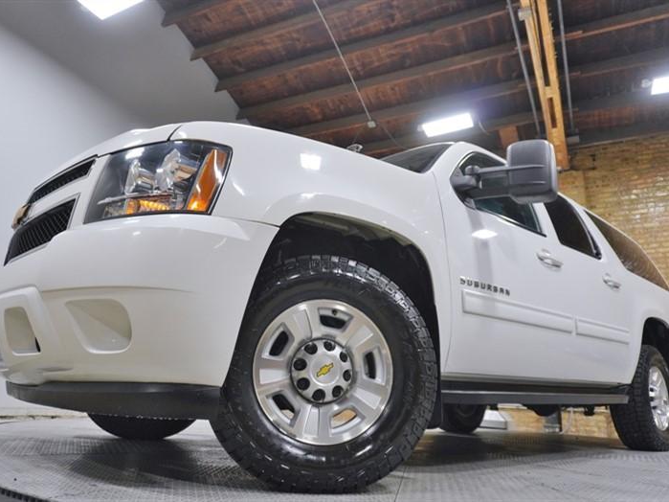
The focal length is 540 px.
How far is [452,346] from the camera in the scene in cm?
217

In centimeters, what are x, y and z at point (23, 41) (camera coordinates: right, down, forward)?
(-344, -231, 588)

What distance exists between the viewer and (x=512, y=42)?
7.50 meters

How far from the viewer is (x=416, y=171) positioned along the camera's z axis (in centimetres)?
254

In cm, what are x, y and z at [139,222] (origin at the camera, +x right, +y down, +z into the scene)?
(-58, -8, 158)

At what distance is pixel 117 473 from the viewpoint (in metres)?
1.78

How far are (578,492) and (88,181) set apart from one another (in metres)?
1.97

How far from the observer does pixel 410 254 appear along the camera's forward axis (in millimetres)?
2168

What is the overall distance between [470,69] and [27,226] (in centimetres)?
743

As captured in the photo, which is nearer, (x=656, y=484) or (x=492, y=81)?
(x=656, y=484)

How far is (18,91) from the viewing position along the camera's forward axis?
566cm

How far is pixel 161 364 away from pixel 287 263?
19.9 inches

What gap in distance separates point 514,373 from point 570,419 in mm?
7160

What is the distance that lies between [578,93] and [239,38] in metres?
5.48

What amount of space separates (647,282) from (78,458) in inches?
154

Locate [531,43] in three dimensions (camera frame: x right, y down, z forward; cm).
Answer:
(233, -245, 647)

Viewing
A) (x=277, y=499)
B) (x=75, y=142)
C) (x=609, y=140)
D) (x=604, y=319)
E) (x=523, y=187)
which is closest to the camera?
(x=277, y=499)

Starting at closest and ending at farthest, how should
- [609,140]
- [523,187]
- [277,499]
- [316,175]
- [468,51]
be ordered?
[277,499], [316,175], [523,187], [468,51], [609,140]

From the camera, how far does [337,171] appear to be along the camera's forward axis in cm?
194

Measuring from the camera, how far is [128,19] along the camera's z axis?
22.9 ft

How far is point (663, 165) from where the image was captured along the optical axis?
958 centimetres

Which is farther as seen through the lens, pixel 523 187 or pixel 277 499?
pixel 523 187

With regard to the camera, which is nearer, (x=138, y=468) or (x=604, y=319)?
(x=138, y=468)
